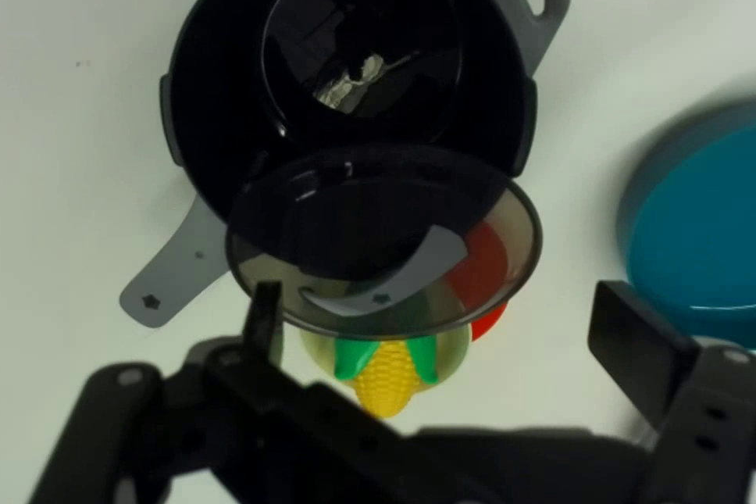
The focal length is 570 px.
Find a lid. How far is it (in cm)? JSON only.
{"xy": [376, 223], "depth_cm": 18.6}
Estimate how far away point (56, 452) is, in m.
0.091
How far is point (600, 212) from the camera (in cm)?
26.9
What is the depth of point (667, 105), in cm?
24.1
